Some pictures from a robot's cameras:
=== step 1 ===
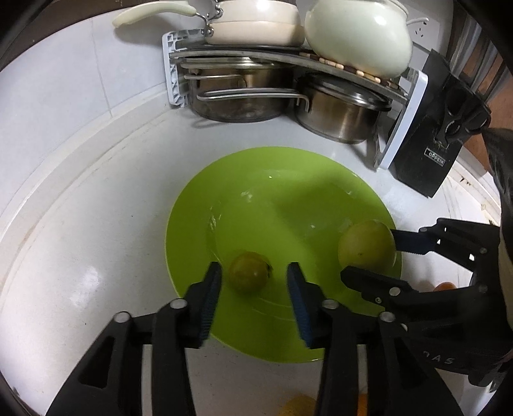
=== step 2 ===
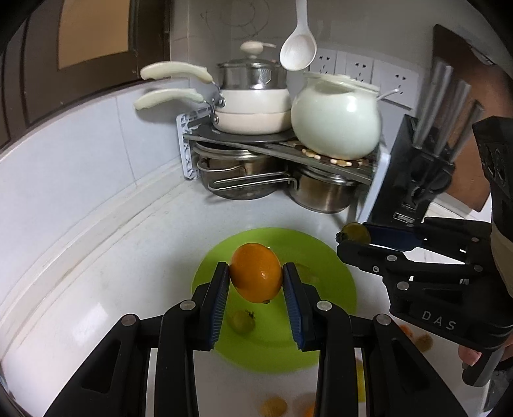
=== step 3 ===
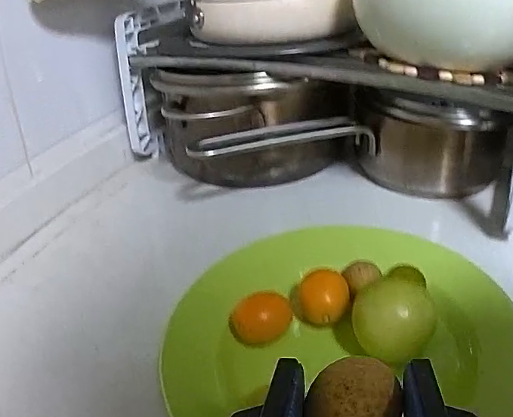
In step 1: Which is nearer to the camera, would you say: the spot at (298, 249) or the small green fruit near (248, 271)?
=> the small green fruit near (248, 271)
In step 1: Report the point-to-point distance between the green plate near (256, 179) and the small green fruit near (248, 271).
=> roughly 11.3 centimeters
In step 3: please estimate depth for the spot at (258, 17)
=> roughly 37.7 centimeters
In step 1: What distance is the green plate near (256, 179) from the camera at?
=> roughly 21.0 centimeters
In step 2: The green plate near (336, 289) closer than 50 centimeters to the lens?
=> yes
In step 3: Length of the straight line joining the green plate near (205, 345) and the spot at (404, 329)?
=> roughly 11.6 centimeters
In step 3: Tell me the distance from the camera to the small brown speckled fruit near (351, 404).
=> roughly 10.1 centimeters
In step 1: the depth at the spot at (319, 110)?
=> roughly 26.1 centimeters
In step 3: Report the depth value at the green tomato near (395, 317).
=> roughly 23.4 centimeters
